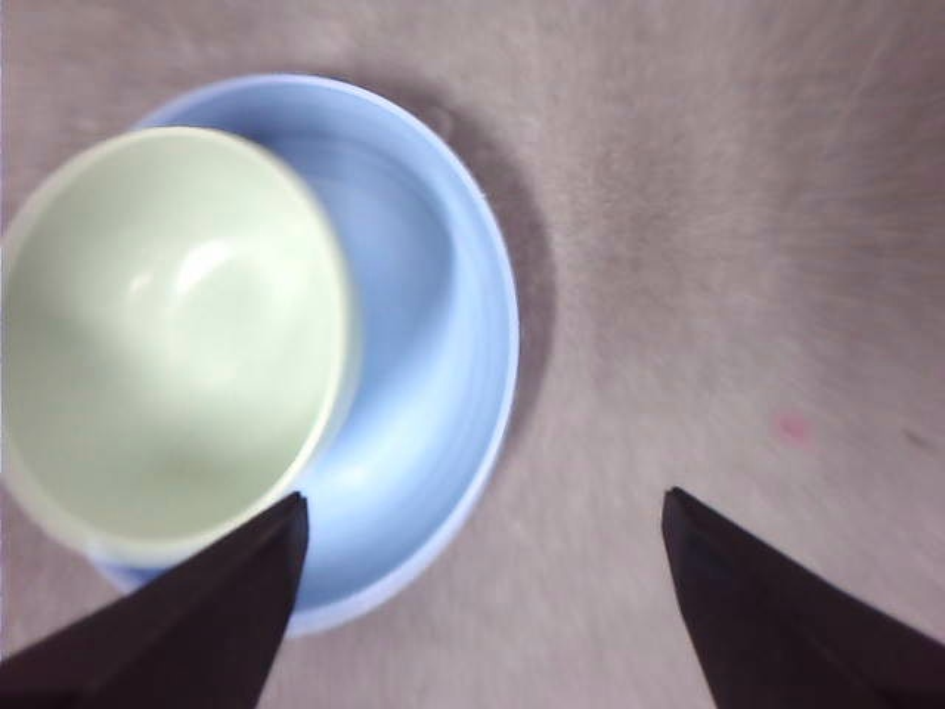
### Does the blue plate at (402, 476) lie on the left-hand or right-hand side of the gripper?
left

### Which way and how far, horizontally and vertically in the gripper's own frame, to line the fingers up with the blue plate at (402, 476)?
left by 31 millimetres, down by 61 millimetres

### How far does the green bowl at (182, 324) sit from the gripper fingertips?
roughly 197 millimetres

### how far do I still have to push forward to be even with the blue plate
roughly 111 millimetres

